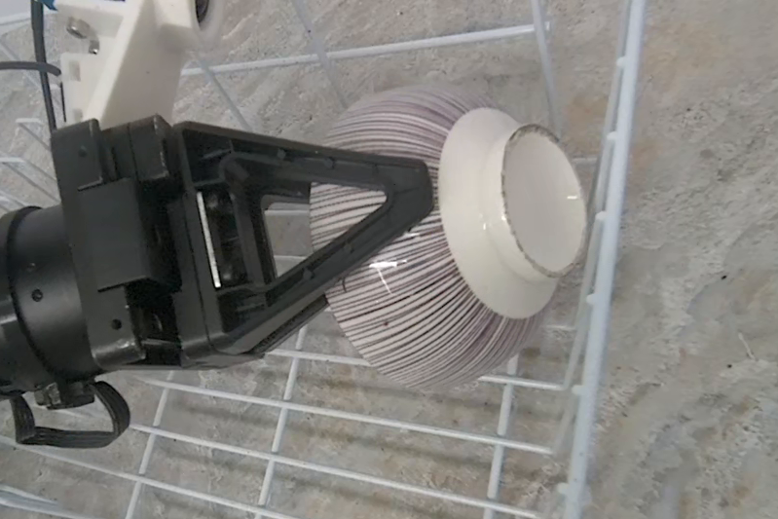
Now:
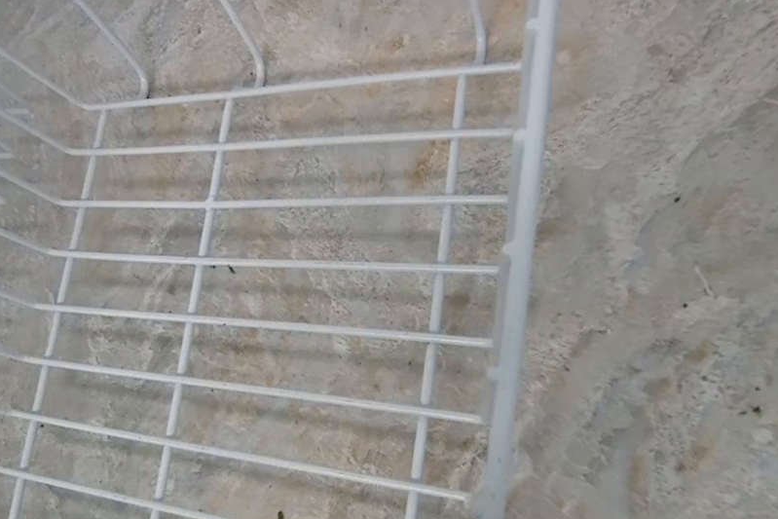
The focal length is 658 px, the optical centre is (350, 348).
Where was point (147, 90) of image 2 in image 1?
hidden
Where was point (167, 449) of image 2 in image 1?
[272, 463]
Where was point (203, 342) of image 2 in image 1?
[303, 376]
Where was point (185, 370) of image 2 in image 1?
[289, 397]
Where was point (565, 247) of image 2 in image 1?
[625, 312]
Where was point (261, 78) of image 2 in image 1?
hidden
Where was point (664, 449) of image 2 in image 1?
[710, 487]
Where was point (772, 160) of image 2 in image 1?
out of view
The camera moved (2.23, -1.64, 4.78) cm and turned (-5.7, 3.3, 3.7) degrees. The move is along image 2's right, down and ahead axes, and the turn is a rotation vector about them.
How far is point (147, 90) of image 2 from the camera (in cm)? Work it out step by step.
Match in image 1: hidden, so can't triangulate
Depth ≈ 36.1 cm
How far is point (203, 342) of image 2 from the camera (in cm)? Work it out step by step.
Match in image 1: (303, 376)
Lens distortion: small
Corrected for the turn = (303, 376) rotated by (5.7, -3.3, -3.7) degrees = (264, 315)
Disparity in x = 264 − 203 = 61 px
Pixels from centre = 264 − 350 = -86 px
Depth = (focal length × move right − pixels from centre × move ahead) ÷ disparity = (658 × 2.23 − (-86) × 4.78) ÷ 61 = (1467.34 − (-411.08)) ÷ 61 = 1878.42 ÷ 61 = 30.8 cm
